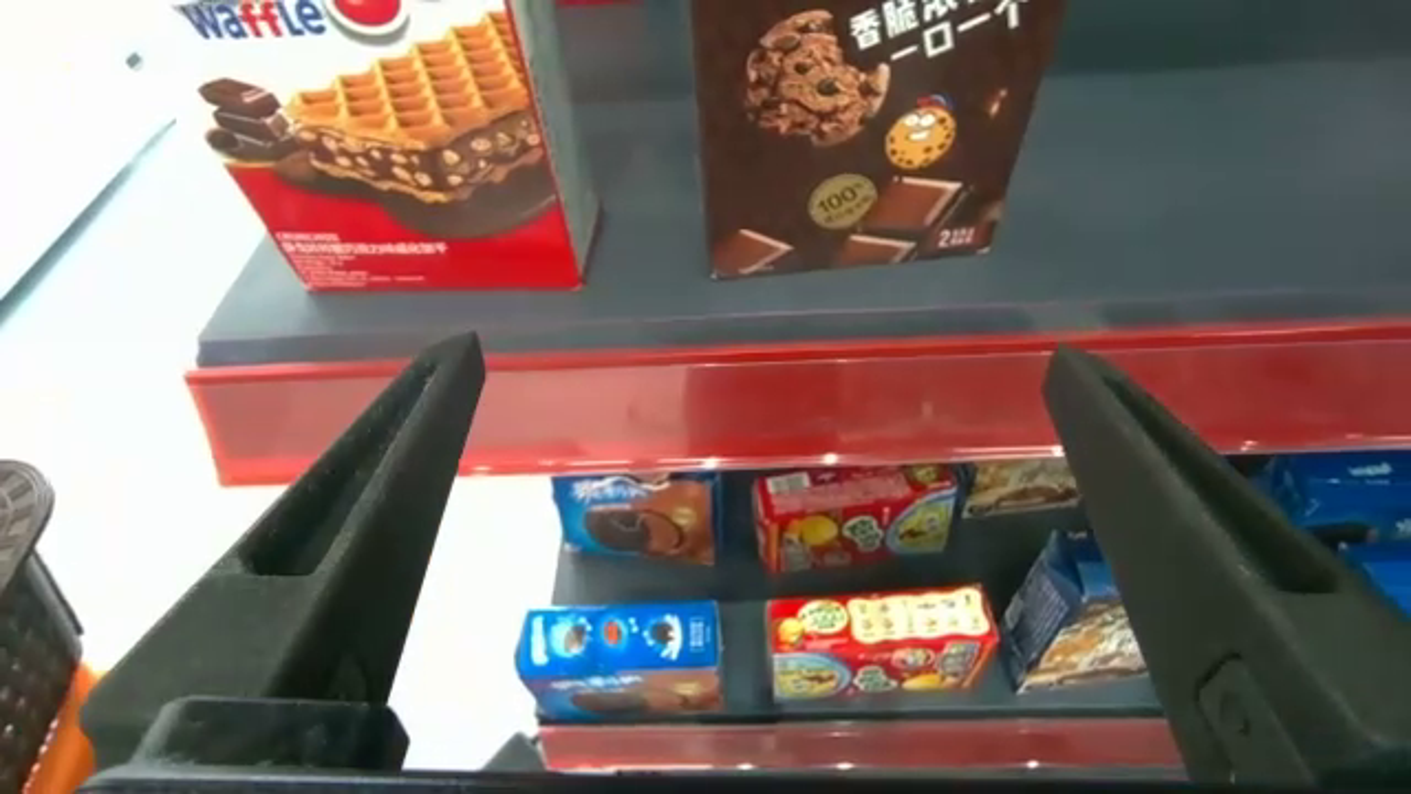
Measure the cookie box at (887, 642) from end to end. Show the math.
Actual size ≈ 13.8 cm
Opposite edges: (771, 650), (998, 635)
Size in the image = √((998 - 771)² + (650 - 635)²) = 227 px
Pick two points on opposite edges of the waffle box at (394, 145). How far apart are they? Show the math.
Actual size ≈ 9.6 cm
Opposite edges: (206, 145), (576, 145)
Size in the image = 576 - 206 = 370 px
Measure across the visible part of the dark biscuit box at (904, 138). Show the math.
Actual size ≈ 8.1 cm
Opposite edges: (702, 138), (1021, 138)
Size in the image = 1021 - 702 = 319 px
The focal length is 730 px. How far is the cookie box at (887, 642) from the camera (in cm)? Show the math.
Depth = focal length × actual size / size in the image = 730 × 13.8 / 227 = 44.4 cm
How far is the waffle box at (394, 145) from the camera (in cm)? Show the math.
Depth = focal length × actual size / size in the image = 730 × 9.6 / 370 = 18.9 cm
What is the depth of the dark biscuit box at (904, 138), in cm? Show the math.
Depth = focal length × actual size / size in the image = 730 × 8.1 / 319 = 18.5 cm
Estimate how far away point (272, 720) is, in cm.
6.4
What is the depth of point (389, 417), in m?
0.102
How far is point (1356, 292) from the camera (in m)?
0.203
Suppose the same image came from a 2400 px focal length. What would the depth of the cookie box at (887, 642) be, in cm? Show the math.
Depth = focal length × actual size / size in the image = 2400 × 13.8 / 227 = 145.9 cm
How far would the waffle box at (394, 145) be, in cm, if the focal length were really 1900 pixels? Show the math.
Depth = focal length × actual size / size in the image = 1900 × 9.6 / 370 = 49.3 cm
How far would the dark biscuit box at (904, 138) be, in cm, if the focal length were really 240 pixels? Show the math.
Depth = focal length × actual size / size in the image = 240 × 8.1 / 319 = 6.1 cm
